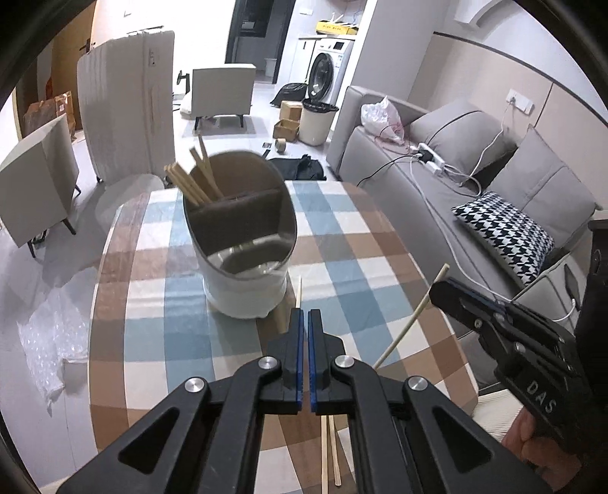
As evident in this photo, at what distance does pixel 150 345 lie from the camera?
0.797 ft

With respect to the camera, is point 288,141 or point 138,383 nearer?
point 138,383

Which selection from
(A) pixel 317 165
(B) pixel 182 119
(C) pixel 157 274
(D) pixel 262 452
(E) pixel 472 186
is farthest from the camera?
(B) pixel 182 119

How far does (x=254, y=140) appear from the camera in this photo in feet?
4.552

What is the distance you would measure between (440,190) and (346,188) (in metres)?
0.413

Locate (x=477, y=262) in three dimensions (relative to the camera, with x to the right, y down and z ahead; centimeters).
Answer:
(47.8, 0.7, 51.3)

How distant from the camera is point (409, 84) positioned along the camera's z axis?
4.198ft

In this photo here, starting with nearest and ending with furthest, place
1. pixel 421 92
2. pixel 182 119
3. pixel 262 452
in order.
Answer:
1. pixel 262 452
2. pixel 421 92
3. pixel 182 119

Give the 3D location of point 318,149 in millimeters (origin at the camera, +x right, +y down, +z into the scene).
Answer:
(99, -735, 1446)

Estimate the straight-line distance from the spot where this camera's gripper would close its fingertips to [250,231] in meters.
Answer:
0.155

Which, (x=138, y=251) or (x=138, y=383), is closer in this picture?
(x=138, y=383)

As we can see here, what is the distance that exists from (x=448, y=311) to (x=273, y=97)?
2.873 m

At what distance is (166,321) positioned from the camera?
0.269 meters

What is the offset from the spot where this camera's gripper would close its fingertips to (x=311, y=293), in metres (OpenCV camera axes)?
(0.011, 0.017, 0.217)

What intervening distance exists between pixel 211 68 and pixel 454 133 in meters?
1.445

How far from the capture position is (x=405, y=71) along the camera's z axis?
1182 mm

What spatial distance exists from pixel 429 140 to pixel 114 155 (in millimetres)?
1324

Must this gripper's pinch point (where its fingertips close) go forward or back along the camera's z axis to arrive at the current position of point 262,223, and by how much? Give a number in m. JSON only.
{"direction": "forward", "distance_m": 0.129}

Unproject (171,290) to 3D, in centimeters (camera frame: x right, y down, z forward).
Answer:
(-19.1, 4.6, 29.9)

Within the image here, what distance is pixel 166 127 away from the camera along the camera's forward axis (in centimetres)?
71.8

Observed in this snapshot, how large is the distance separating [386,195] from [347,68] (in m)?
1.184

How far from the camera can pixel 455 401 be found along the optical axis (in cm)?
26.6

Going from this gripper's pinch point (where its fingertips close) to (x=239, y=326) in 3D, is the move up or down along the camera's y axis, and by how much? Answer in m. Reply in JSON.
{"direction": "down", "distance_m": 0.054}

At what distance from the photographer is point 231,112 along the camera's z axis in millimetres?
1362

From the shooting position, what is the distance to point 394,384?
0.232 feet

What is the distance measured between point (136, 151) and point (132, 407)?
87.3 cm

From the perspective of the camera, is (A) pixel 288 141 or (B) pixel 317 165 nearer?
(B) pixel 317 165
